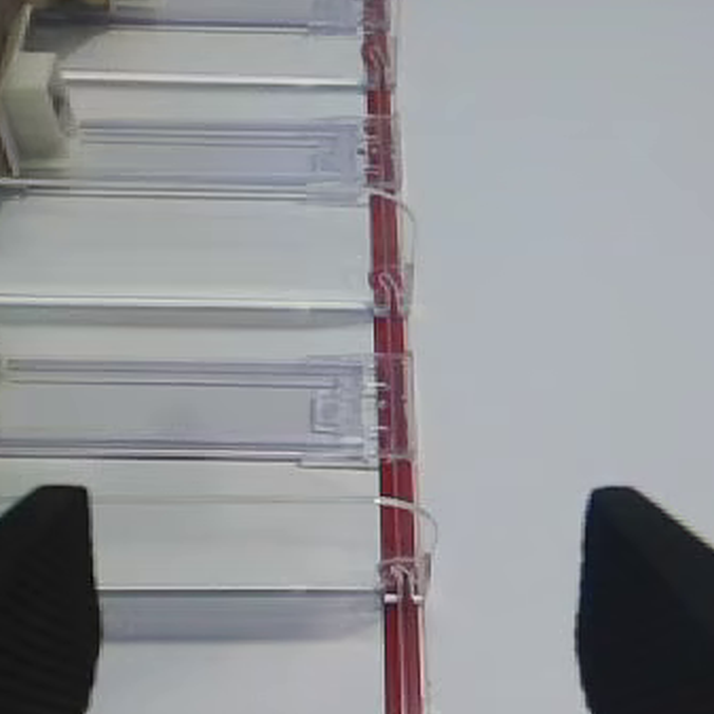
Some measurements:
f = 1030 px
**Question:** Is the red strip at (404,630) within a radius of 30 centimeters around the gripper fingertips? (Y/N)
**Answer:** Y

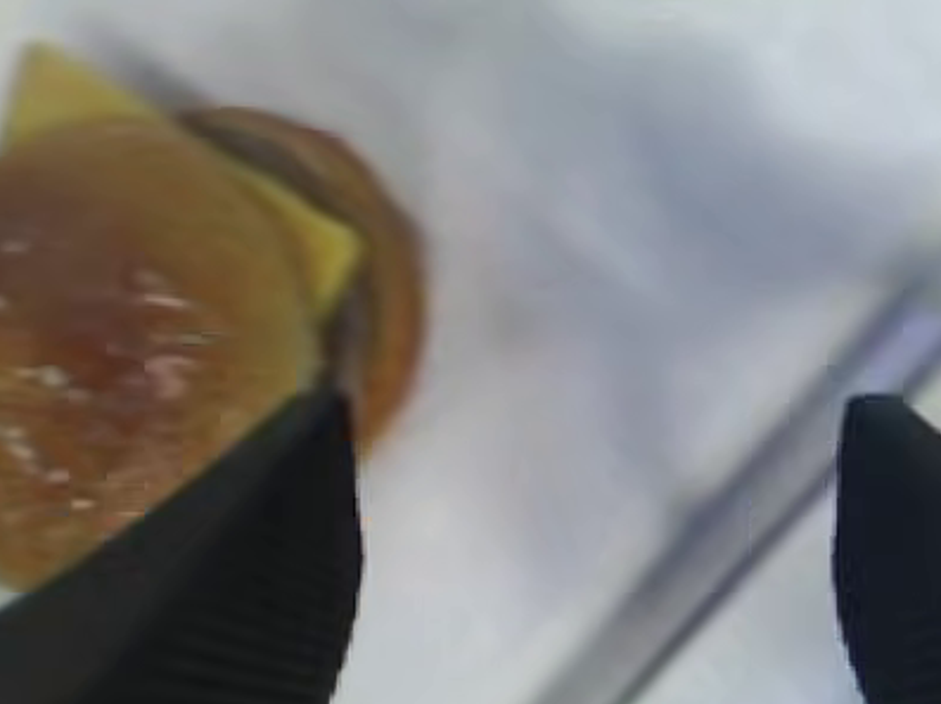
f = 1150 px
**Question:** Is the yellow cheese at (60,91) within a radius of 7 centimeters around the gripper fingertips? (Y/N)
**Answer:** N

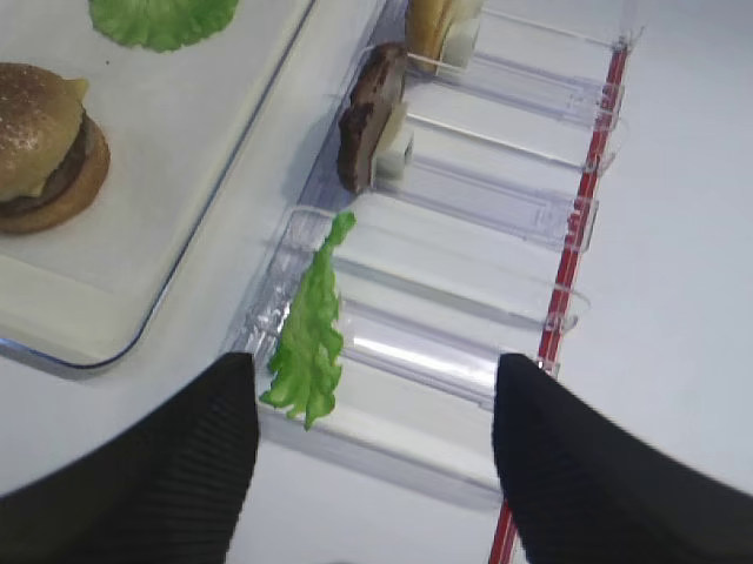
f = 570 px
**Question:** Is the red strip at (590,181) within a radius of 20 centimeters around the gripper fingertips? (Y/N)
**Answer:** N

